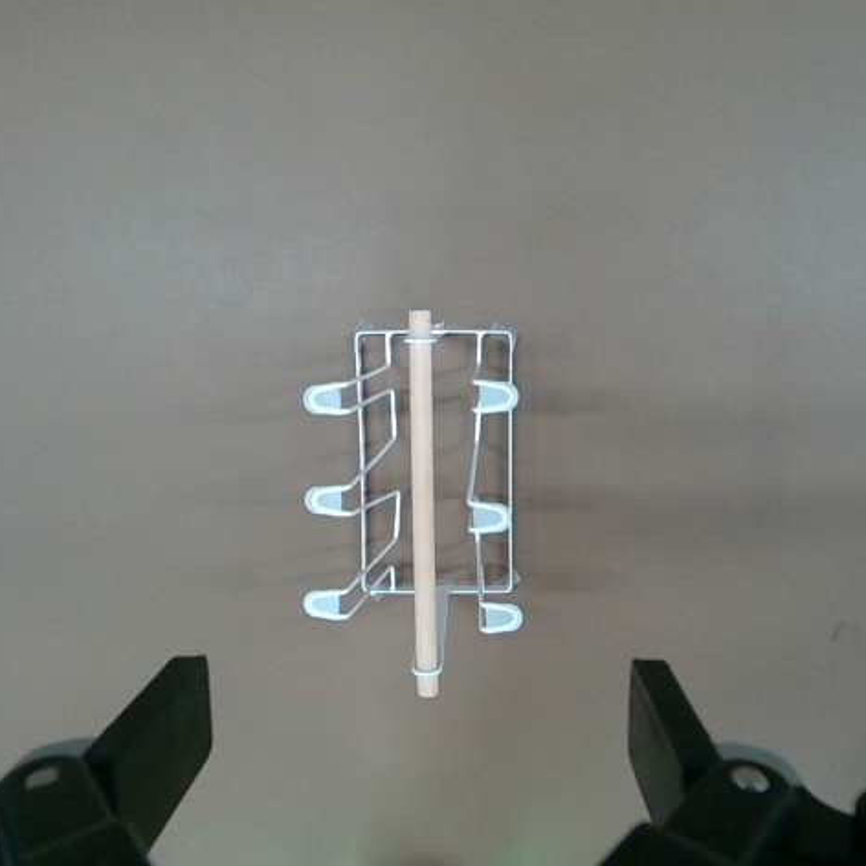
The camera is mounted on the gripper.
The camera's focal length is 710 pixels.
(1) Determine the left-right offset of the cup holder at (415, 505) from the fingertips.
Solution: left: 0.8 inches
